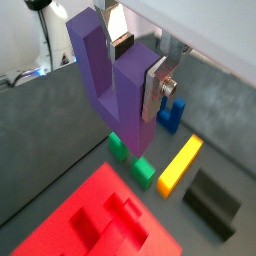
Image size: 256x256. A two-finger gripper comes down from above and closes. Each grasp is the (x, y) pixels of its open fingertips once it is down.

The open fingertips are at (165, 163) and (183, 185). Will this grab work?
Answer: Yes

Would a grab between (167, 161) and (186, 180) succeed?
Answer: Yes

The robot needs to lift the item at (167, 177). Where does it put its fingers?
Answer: [[172, 159], [187, 174]]

